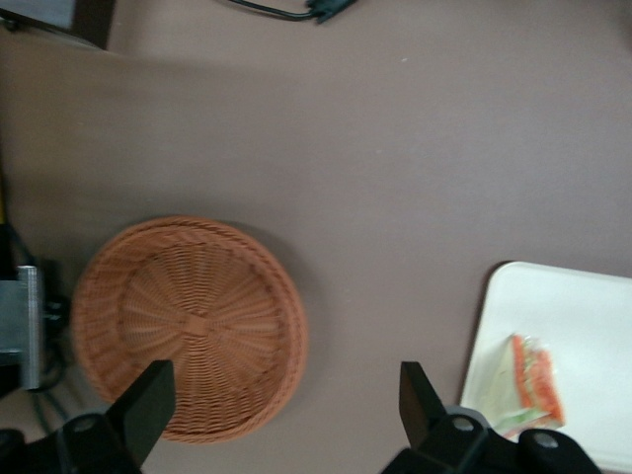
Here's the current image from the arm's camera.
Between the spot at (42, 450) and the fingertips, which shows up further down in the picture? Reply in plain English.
The spot at (42, 450) is further down in the picture.

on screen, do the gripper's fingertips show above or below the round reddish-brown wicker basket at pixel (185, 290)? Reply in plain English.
The gripper's fingertips appear below the round reddish-brown wicker basket at pixel (185, 290) in the picture.

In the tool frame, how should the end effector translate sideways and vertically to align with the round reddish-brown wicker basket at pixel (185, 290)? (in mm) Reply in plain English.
The sideways and vertical offset from the gripper's axis to the round reddish-brown wicker basket at pixel (185, 290) is 159 millimetres to the left and 65 millimetres down.

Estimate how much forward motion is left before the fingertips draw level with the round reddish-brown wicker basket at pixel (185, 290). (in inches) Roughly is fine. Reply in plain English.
Only counting the approach direction, the round reddish-brown wicker basket at pixel (185, 290) is forward of the fingertip plane by 13 inches.

